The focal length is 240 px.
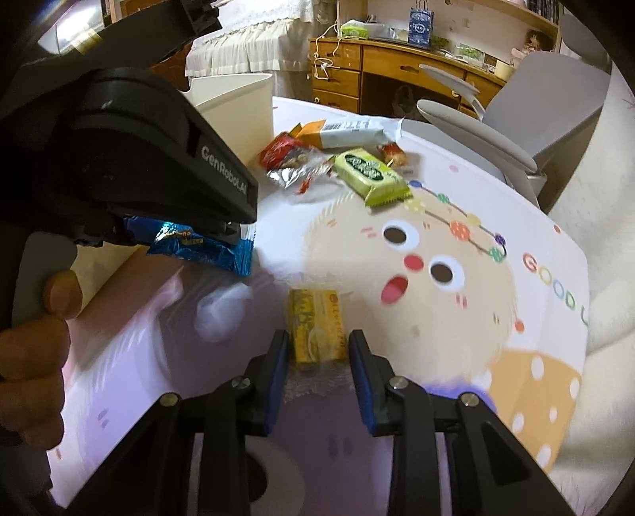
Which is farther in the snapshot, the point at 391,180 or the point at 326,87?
the point at 326,87

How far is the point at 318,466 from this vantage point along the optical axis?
99 mm

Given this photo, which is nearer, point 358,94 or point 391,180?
point 391,180

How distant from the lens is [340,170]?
201 millimetres

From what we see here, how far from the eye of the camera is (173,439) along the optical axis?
0.164 feet

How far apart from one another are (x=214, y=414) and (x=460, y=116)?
1.424 feet

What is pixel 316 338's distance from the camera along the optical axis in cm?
12.4

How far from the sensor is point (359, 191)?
0.193 m

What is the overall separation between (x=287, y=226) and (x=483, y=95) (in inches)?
38.71

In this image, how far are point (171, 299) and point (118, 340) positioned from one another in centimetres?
6.1

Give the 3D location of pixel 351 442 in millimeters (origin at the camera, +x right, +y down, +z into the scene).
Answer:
(18, 90, 106)

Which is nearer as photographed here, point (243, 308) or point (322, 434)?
point (322, 434)

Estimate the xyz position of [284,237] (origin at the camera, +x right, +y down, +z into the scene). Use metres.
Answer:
(-0.025, -0.027, 0.180)

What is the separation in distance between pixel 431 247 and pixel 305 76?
149.0 cm

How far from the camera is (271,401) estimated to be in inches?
3.03

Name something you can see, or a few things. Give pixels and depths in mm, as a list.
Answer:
- blue packet (206, 250): 142 mm
- white bin (234, 107): 168 mm
- flat yellow wrapped bar (316, 326): 128 mm

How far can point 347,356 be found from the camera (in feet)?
0.411

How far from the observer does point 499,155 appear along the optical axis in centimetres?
27.3
